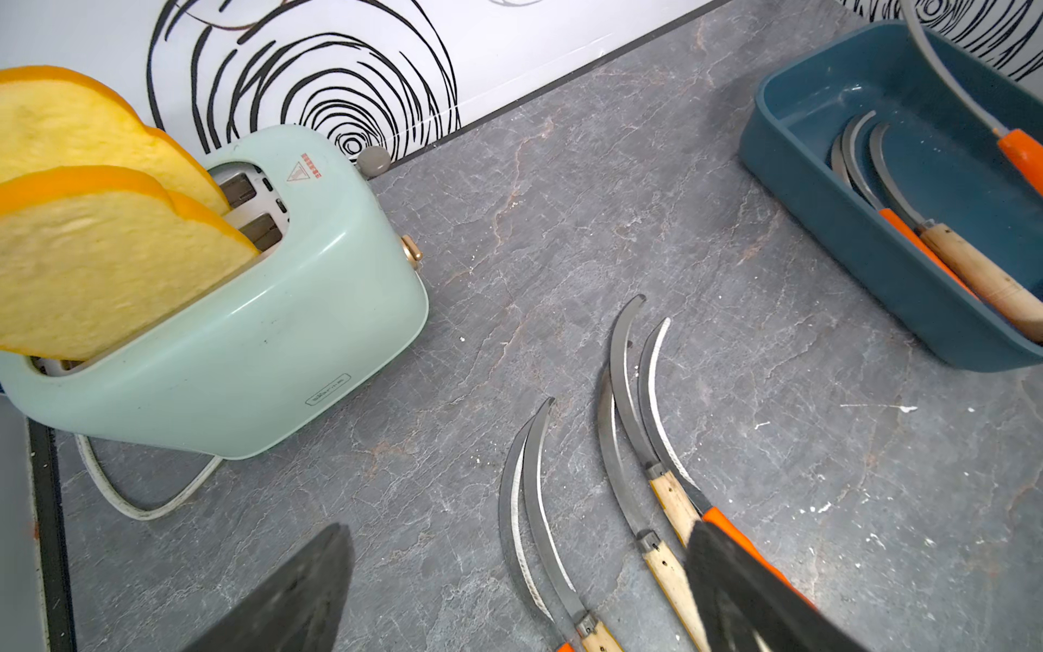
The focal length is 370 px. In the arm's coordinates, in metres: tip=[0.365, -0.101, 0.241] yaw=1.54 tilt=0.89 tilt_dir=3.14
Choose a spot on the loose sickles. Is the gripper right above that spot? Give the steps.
Loose sickles: pixel (620, 384)
Spot straight below the gripper: (526, 512)
Gap right in the picture ≈ 0.089 m
Gap up in the picture ≈ 0.102 m
Picture right, in the arm's axes = (cos(yaw), sin(yaw)) = (cos(1.54), sin(1.54)) = (0.031, 1.000)
Picture up, in the arm's axes = (-sin(yaw), cos(yaw)) = (-1.000, 0.031)
Move = gap right · picture right + gap up · picture up = 0.089 · (0.031, 1.000) + 0.102 · (-1.000, 0.031) = (-0.099, 0.092) m
Target = tip + move = (0.365, -0.101) + (-0.099, 0.092) = (0.266, -0.009) m
Distance to move = √((-0.099)² + 0.092²) = 0.135 m
Lined up (within 0.02 m)? 0.135 ≥ 0.02, so no
